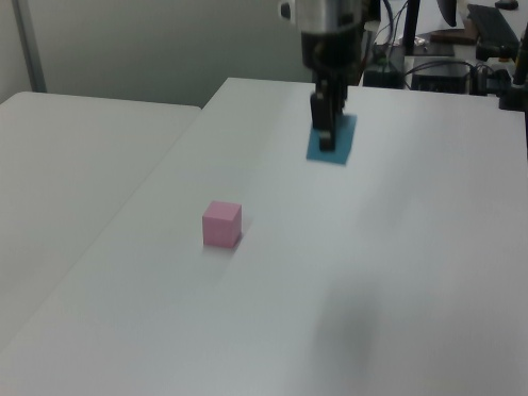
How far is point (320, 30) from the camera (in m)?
0.862
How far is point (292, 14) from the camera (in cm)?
90.7
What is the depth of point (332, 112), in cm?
93.3
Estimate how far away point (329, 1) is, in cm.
83.8
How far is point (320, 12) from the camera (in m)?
0.848
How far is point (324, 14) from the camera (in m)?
0.849
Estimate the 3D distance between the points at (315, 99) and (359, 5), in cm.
13.1
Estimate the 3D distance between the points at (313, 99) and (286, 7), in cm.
14.3
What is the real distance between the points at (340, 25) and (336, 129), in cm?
19.0
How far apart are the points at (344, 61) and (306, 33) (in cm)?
7.1
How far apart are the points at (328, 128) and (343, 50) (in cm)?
10.6
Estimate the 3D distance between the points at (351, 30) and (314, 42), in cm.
5.9
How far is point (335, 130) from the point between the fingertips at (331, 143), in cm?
2.8
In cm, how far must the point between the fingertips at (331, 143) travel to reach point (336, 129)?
2.9
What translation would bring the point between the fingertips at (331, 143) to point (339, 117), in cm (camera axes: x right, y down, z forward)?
1.2, -3.9, 0.1
